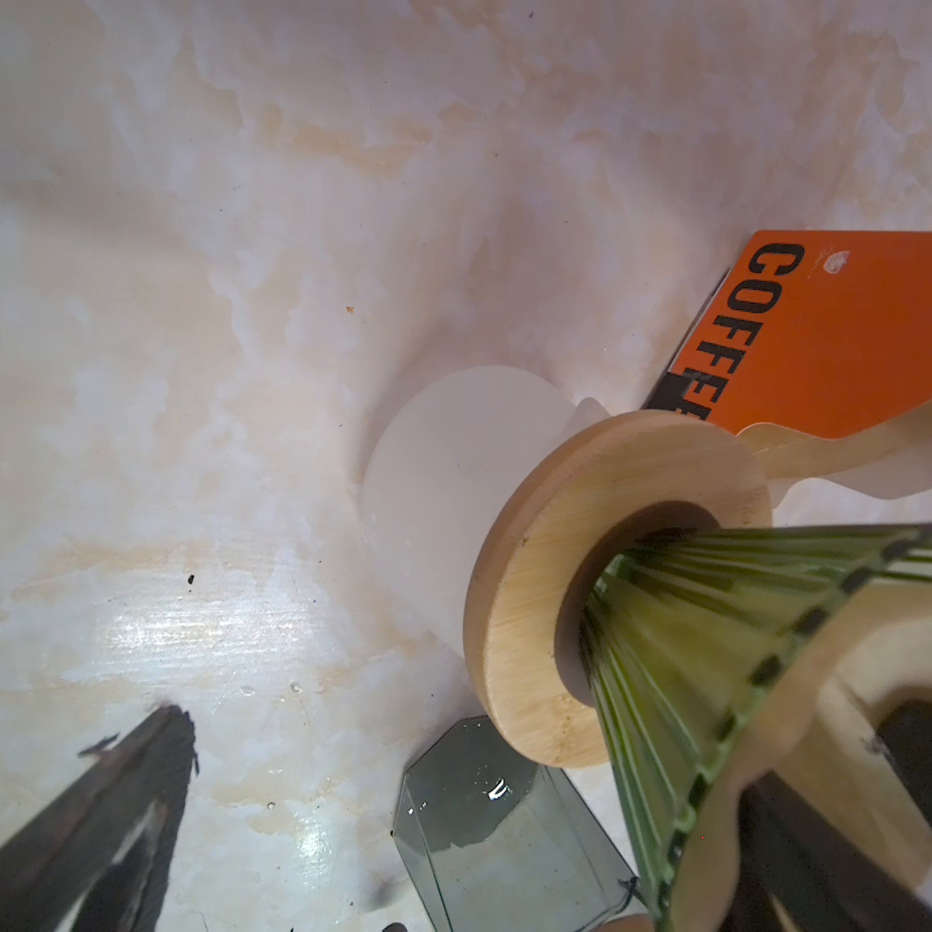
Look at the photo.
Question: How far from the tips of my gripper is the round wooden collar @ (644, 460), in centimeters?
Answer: 8.0

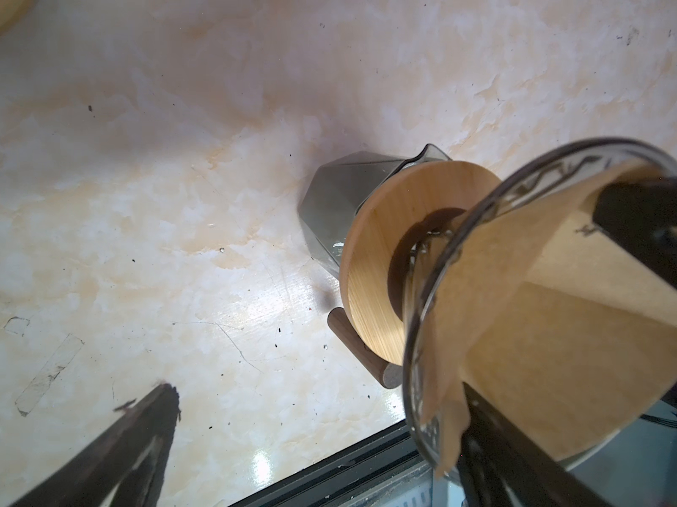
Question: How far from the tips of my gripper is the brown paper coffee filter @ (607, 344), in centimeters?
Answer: 11.4

